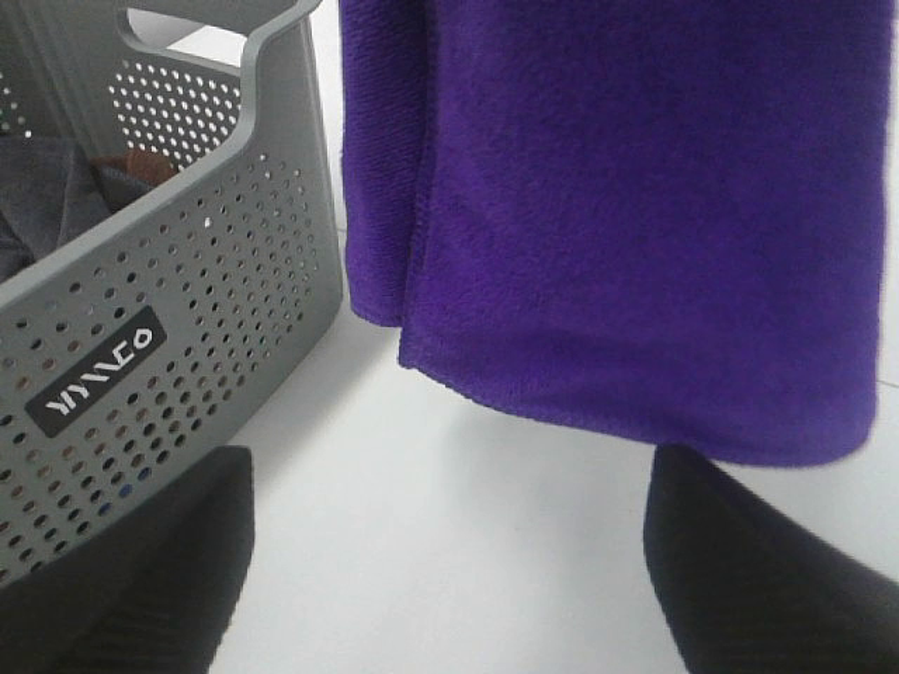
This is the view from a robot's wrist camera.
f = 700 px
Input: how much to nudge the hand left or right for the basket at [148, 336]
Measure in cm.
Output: left 12
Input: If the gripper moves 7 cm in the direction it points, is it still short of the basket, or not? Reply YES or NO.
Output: YES
